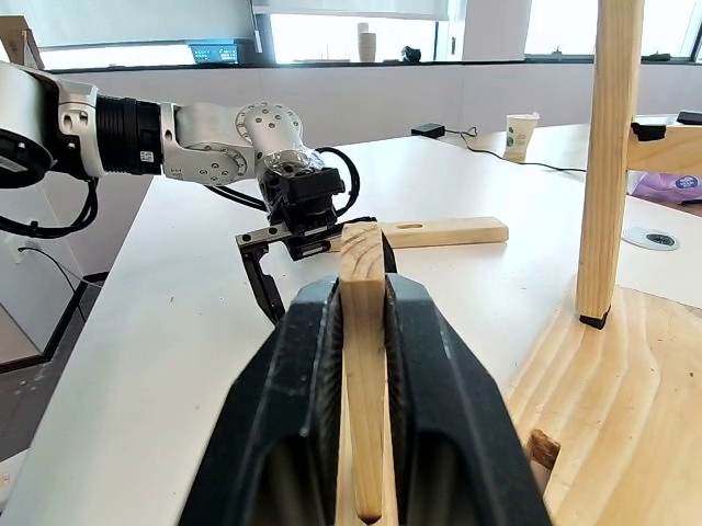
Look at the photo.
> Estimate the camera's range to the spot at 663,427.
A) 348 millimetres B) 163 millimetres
B)
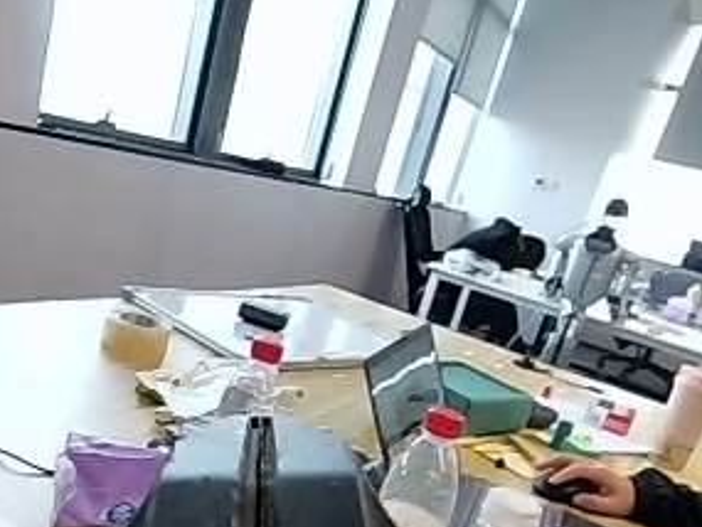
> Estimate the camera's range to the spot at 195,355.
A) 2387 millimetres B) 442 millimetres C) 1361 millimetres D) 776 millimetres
C)
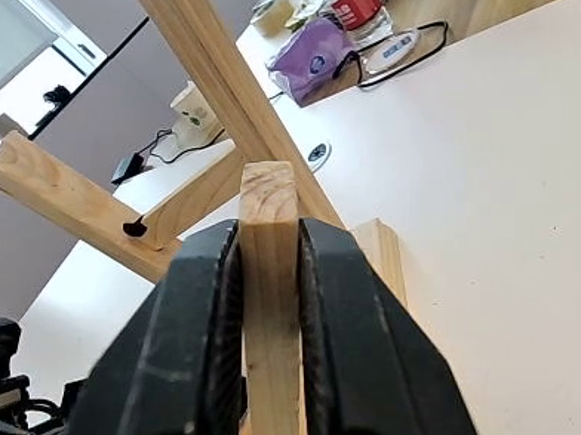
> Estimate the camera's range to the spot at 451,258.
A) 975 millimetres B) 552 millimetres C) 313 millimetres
C)
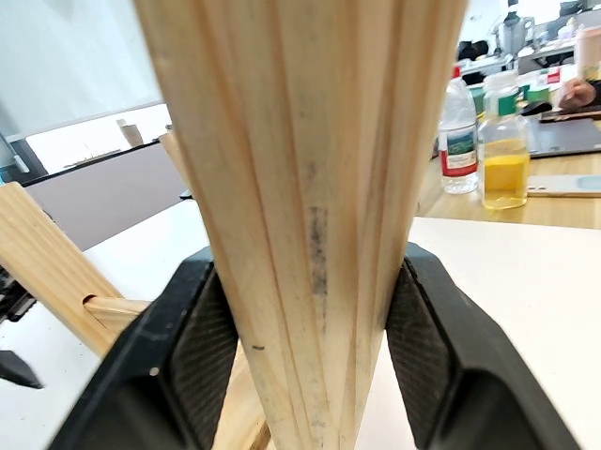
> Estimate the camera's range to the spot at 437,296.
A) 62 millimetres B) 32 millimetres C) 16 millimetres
A)
